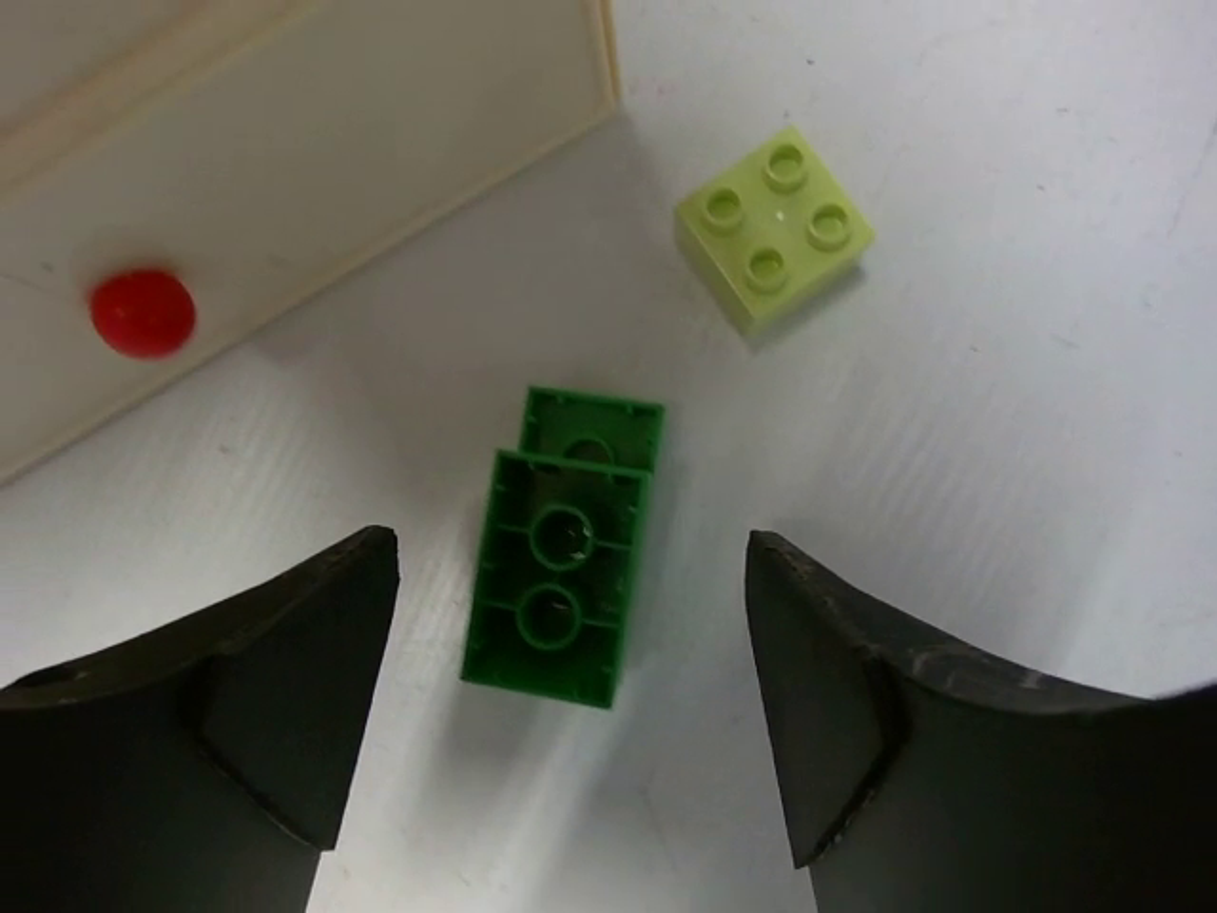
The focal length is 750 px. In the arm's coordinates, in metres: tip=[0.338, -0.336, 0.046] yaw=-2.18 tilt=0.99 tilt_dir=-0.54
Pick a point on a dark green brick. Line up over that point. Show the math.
Dark green brick: at (552, 594)
Where the gripper would land: (568, 547)
Error right in the image ≈ -0.003 m
Error up in the image ≈ -0.009 m
Image right, in the arm's axes = (cos(yaw), sin(yaw)) = (cos(-2.18), sin(-2.18)) = (-0.572, -0.820)
Image up, in the arm's axes = (-sin(yaw), cos(yaw)) = (0.820, -0.572)
Move = error right · image right + error up · image up = -0.003 · (-0.572, -0.820) + (-0.009) · (0.820, -0.572) = (-0.006, 0.008) m
Target = tip + move = (0.338, -0.336) + (-0.006, 0.008) = (0.332, -0.328) m
Distance to move = √((-0.006)² + 0.008²) = 0.010 m
Lined up before the move (within 0.02 m)? 0.010 < 0.02, so yes
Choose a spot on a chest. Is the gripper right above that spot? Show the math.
Chest: at (341, 153)
Where the gripper would land: (568, 547)
Error right in the image ≈ -0.044 m
Error up in the image ≈ 0.078 m
Image right, in the arm's axes = (cos(yaw), sin(yaw)) = (cos(-2.18), sin(-2.18)) = (-0.572, -0.820)
Image up, in the arm's axes = (-sin(yaw), cos(yaw)) = (0.820, -0.572)
Move = error right · image right + error up · image up = -0.044 · (-0.572, -0.820) + 0.078 · (0.820, -0.572) = (0.089, -0.009) m
Target = tip + move = (0.338, -0.336) + (0.089, -0.009) = (0.427, -0.345) m
Distance to move = √(0.089² + (-0.009)²) = 0.089 m
Lined up (within 0.02 m)? 0.089 ≥ 0.02, so no
